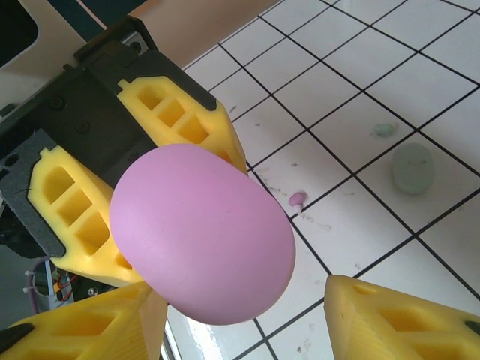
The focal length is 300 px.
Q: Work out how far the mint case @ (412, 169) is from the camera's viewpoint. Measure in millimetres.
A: The depth is 331 millimetres.
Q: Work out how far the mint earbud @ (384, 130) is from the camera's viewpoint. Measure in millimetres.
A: The depth is 383 millimetres.
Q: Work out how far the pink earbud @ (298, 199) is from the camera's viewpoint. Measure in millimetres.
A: The depth is 388 millimetres.
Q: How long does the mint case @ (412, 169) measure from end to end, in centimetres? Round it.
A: I'd guess 6 centimetres.
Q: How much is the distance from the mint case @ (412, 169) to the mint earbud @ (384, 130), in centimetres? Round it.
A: About 7 centimetres.
